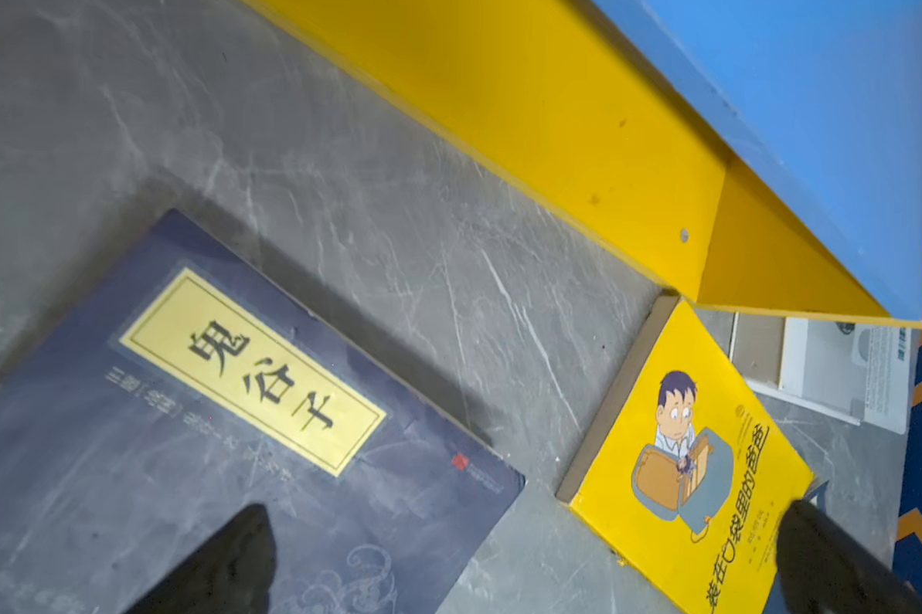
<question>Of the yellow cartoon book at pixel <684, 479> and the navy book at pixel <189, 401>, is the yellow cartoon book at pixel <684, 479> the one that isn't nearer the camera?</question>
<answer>yes</answer>
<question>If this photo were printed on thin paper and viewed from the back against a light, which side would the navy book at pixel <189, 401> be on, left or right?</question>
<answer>right</answer>
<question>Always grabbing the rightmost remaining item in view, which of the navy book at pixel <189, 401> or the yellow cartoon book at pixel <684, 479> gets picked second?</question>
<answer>the navy book</answer>
